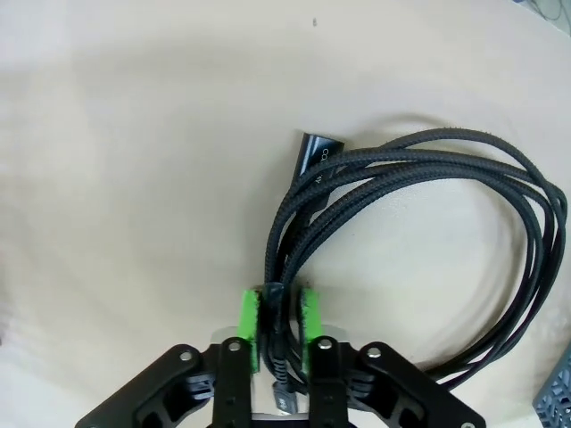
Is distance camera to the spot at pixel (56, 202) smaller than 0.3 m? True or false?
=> True
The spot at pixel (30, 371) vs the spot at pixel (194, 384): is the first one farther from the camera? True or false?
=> True
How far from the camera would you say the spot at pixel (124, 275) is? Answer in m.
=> Estimated at 0.160 m.
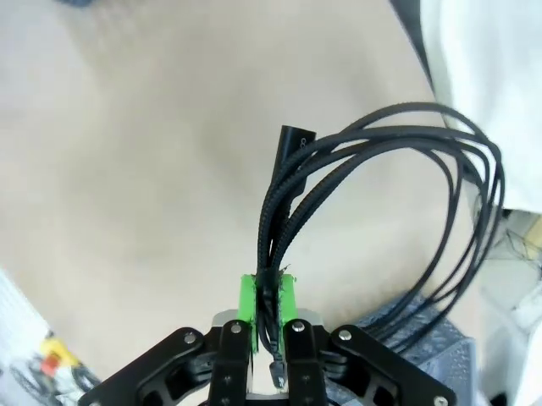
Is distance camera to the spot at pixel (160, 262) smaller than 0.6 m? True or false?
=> True
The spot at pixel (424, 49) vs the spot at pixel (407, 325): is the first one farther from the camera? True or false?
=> False
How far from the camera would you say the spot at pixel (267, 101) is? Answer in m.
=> Estimated at 0.284 m.
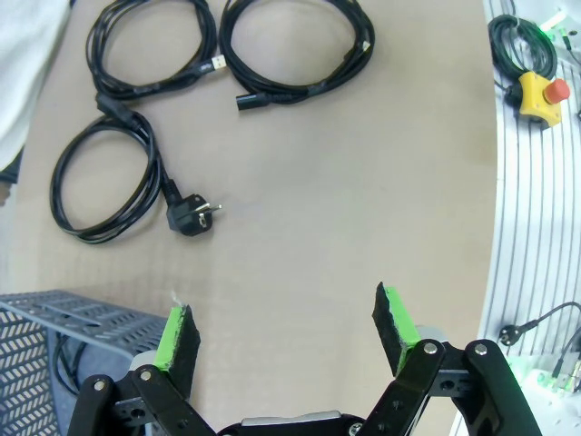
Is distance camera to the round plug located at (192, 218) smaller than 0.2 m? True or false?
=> False
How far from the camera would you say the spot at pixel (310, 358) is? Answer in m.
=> Estimated at 0.316 m.
